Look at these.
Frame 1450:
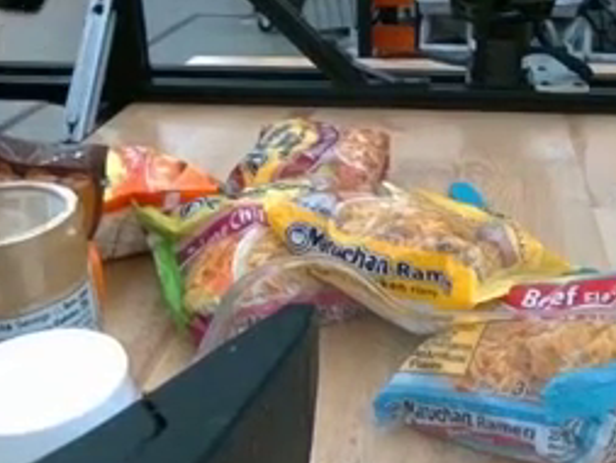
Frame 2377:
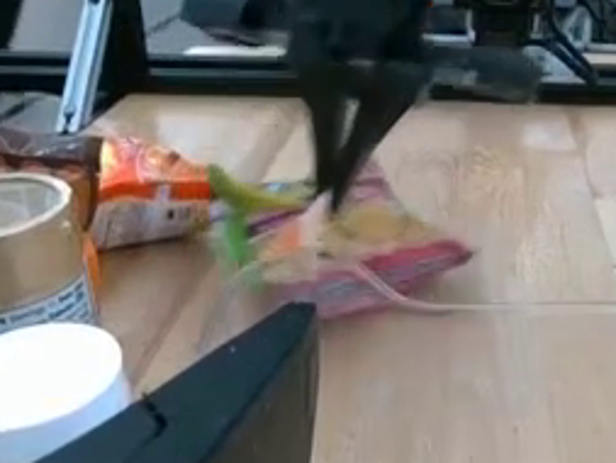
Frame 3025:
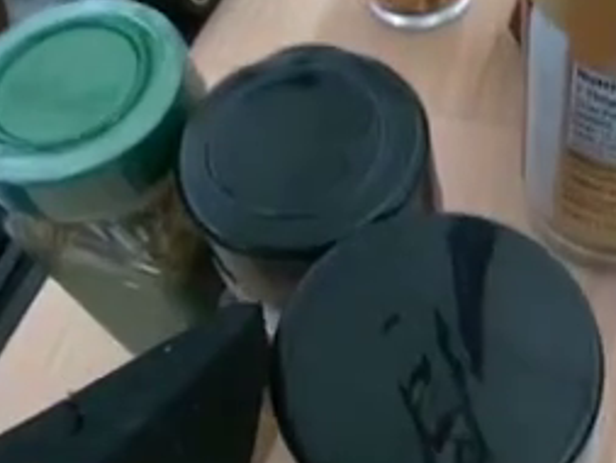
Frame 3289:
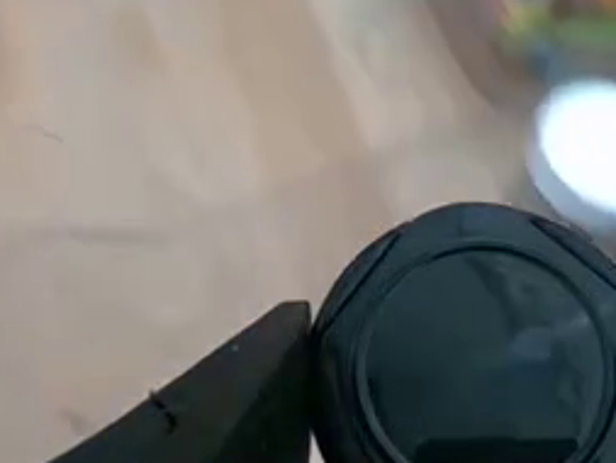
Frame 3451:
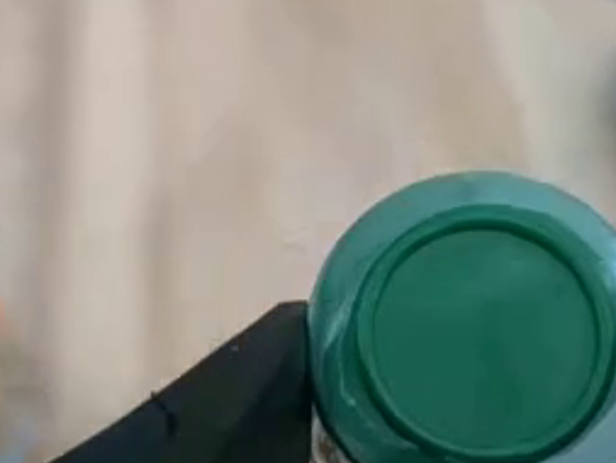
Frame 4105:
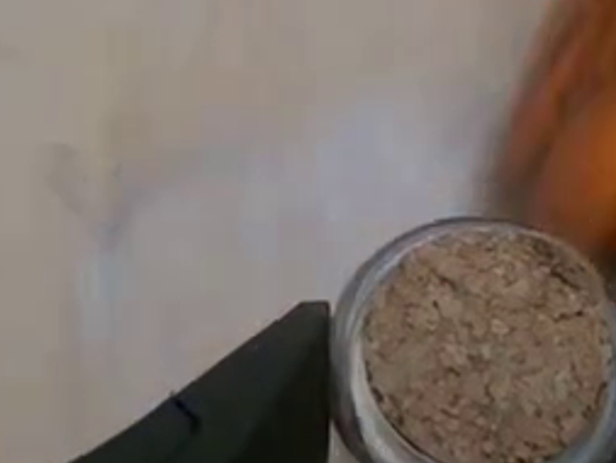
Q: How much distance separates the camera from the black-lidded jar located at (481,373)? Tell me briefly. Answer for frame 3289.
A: About 3.5 inches from the camera.
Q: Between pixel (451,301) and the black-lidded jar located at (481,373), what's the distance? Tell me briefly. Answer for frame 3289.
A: Roughly 0.4 inches.
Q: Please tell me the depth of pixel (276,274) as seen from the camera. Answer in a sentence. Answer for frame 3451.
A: The camera is 14.8 inches from pixel (276,274).
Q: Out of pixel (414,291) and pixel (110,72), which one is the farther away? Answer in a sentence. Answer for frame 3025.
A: The farther one is pixel (110,72).
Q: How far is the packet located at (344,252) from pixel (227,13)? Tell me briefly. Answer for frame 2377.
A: Approximately 5.4 inches.
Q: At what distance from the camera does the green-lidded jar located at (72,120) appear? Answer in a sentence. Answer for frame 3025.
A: I'd say 5.8 inches.
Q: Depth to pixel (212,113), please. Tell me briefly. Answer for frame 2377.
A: Maybe 29.0 inches.
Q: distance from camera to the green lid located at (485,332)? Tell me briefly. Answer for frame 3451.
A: Close to 3.7 inches.
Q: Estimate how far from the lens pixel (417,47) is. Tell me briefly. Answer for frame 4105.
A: Estimated at 6.9 inches.
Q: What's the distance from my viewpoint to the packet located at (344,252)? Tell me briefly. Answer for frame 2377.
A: 16.8 inches.
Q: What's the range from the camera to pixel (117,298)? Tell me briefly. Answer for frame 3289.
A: 12.4 inches.
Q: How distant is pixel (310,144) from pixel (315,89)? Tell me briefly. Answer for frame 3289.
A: approx 1.2 inches
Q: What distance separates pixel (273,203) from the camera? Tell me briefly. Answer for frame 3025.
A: Maybe 5.1 inches.
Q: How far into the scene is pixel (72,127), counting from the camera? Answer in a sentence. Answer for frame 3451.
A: It's 16.5 inches away.
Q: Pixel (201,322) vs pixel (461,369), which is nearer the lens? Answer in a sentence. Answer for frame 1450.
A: Pixel (461,369) sits closer.
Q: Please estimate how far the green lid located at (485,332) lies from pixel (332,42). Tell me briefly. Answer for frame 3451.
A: About 15.0 inches, straight-line.
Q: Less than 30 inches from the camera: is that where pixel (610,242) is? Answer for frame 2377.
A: yes
